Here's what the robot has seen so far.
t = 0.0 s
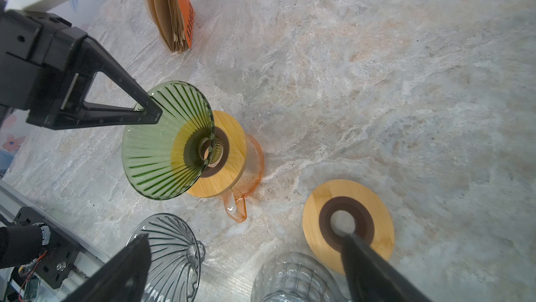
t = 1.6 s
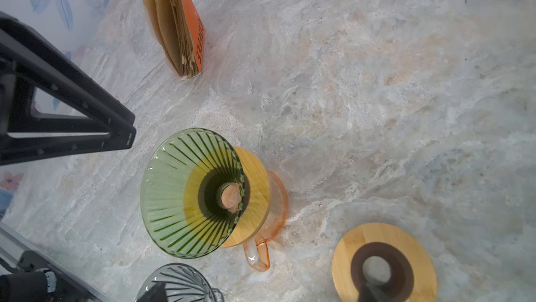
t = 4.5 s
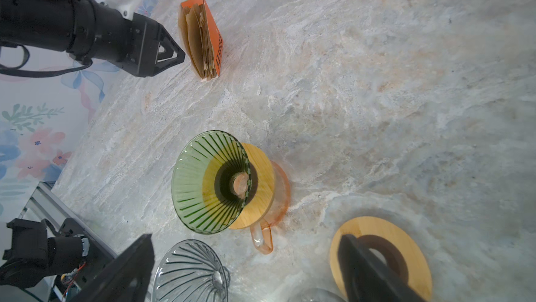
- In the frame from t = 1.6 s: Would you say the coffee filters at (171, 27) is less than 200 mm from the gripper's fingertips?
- Nope.
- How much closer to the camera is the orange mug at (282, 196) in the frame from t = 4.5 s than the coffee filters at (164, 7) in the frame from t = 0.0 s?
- 95 mm.
